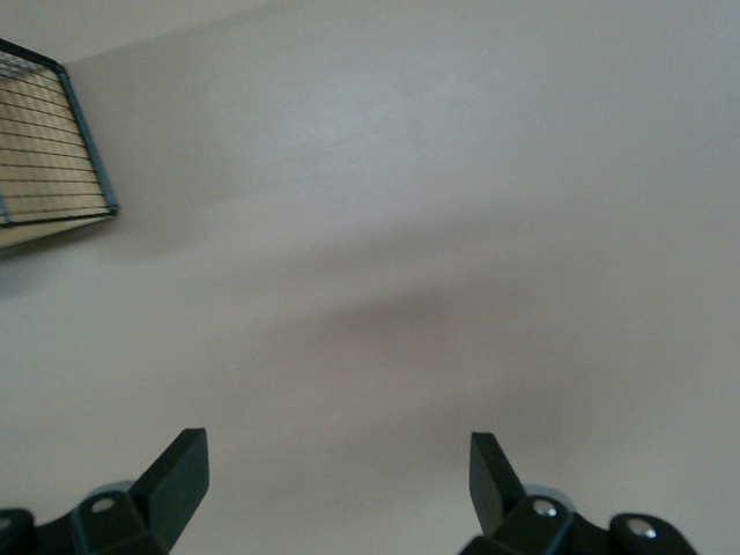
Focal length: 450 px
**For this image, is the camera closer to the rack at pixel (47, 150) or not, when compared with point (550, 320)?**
yes

